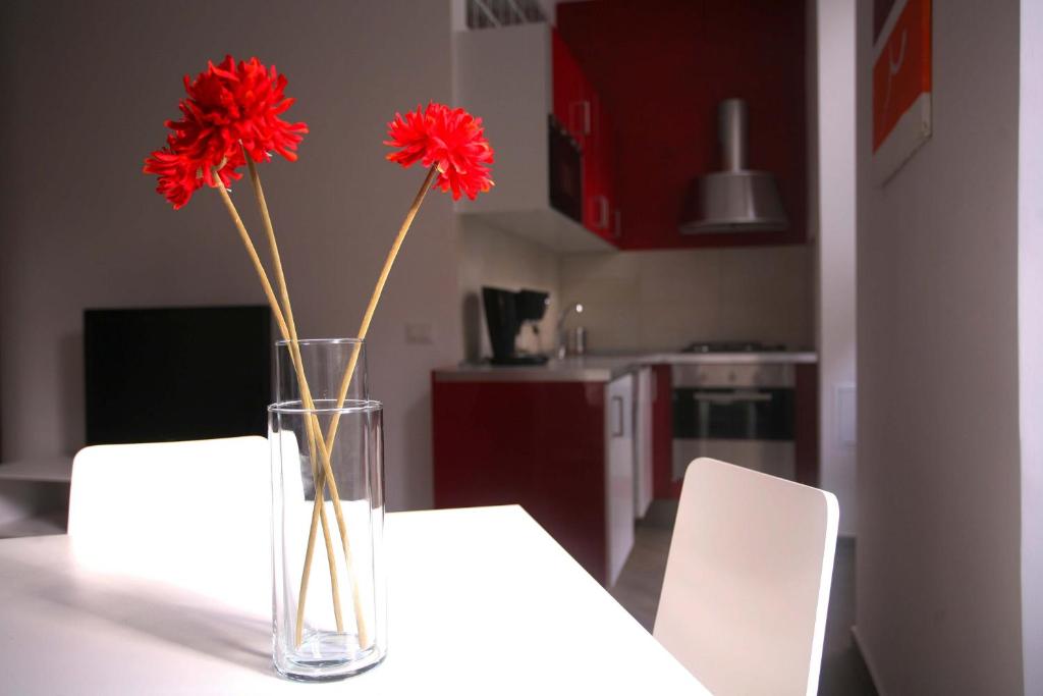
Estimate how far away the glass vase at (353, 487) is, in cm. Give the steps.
Opposite edges: (323, 338), (330, 678)
Real size ≈ 32.1 cm
Size in the image = √((330 - 323)² + (678 - 338)²) = 340 px
Focal length ≈ 850 px
Depth = focal length · real size / size in the image = 850 · 32.1 / 340 = 80.2 cm
